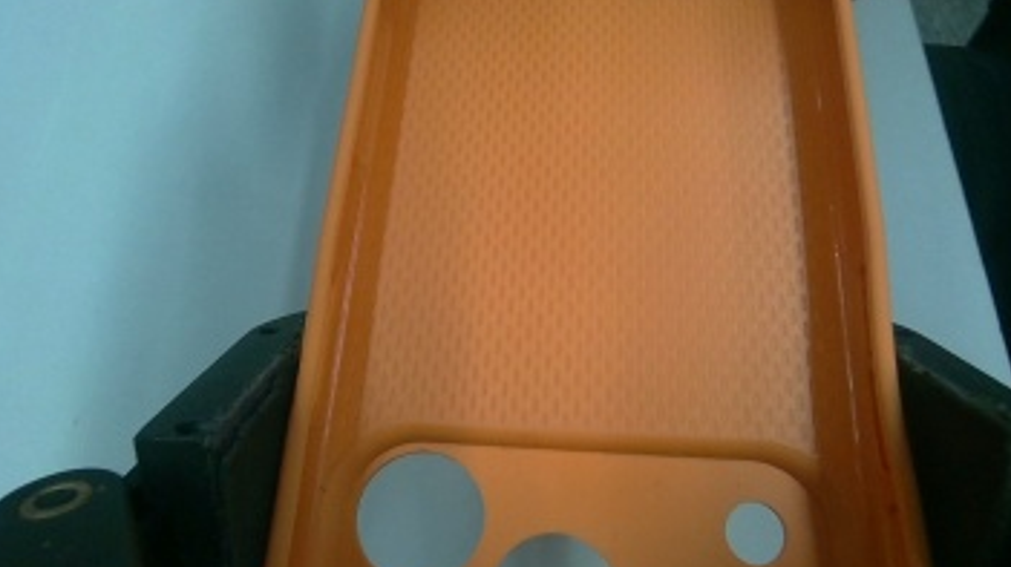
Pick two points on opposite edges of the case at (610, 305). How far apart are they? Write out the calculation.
True size ≈ 7.1 cm
Edge pixels: (312, 305), (888, 305)
Apparent size = 888 − 312 = 576 px
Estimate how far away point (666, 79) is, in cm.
9.7
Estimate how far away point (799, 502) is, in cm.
7.5
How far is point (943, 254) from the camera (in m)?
0.188
